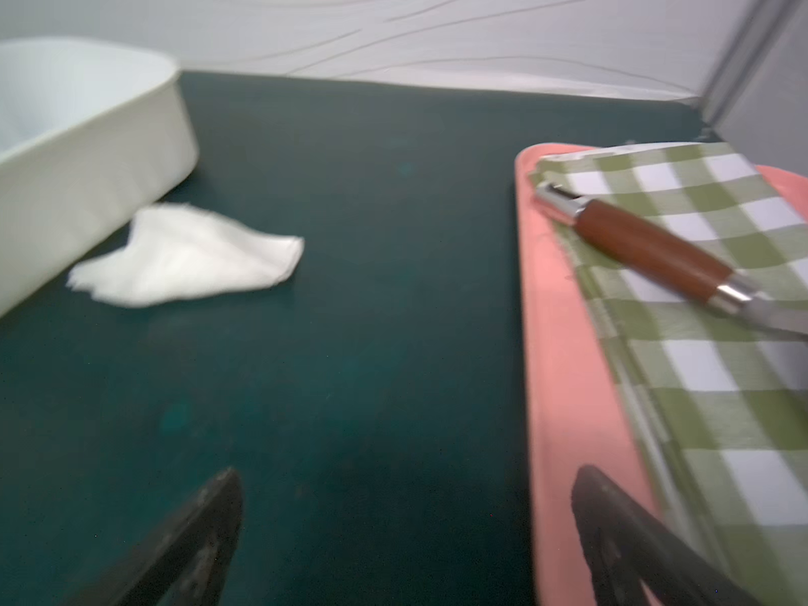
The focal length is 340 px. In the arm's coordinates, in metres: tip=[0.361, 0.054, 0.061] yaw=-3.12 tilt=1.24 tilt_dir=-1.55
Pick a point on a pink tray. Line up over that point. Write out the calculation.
Pink tray: at (577, 419)
Where the gripper would land: (398, 533)
Error right in the picture ≈ 0.079 m
Error up in the picture ≈ 0.040 m
Picture right, in the arm's axes = (cos(yaw), sin(yaw)) = (cos(-3.12), sin(-3.12)) = (-1.000, -0.022)
Picture up, in the arm's axes = (-sin(yaw), cos(yaw)) = (0.022, -1.000)
Move = error right * picture right + error up * picture up = 0.079 * (-1.000, -0.022) + 0.040 * (0.022, -1.000) = (-0.078, -0.042) m
Goal = tip + move = (0.361, 0.054) + (-0.078, -0.042) = (0.283, 0.012) m
Length of the move = sqrt((-0.078)^2 + (-0.042)^2) = 0.089 m
Lined up before moving (within 0.02 m)? 0.089 >= 0.02, so no
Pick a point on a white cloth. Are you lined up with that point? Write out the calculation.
White cloth: at (190, 253)
Where the gripper would land: (398, 533)
Error right in the picture ≈ -0.119 m
Error up in the picture ≈ 0.118 m
Picture right, in the arm's axes = (cos(yaw), sin(yaw)) = (cos(-3.12), sin(-3.12)) = (-1.000, -0.022)
Picture up, in the arm's axes = (-sin(yaw), cos(yaw)) = (0.022, -1.000)
Move = error right * picture right + error up * picture up = -0.119 * (-1.000, -0.022) + 0.118 * (0.022, -1.000) = (0.122, -0.115) m
Goal = tip + move = (0.361, 0.054) + (0.122, -0.115) = (0.483, -0.061) m
Length of the move = sqrt(0.122^2 + (-0.115)^2) = 0.168 m
Lined up (within 0.02 m)? 0.168 >= 0.02, so no
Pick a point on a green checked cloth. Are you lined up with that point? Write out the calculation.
Green checked cloth: at (736, 405)
Where the gripper would land: (398, 533)
Error right in the picture ≈ 0.154 m
Error up in the picture ≈ 0.048 m
Picture right, in the arm's axes = (cos(yaw), sin(yaw)) = (cos(-3.12), sin(-3.12)) = (-1.000, -0.022)
Picture up, in the arm's axes = (-sin(yaw), cos(yaw)) = (0.022, -1.000)
Move = error right * picture right + error up * picture up = 0.154 * (-1.000, -0.022) + 0.048 * (0.022, -1.000) = (-0.153, -0.051) m
Goal = tip + move = (0.361, 0.054) + (-0.153, -0.051) = (0.208, 0.003) m
Length of the move = sqrt((-0.153)^2 + (-0.051)^2) = 0.161 m
Lined up (within 0.02 m)? 0.161 >= 0.02, so no
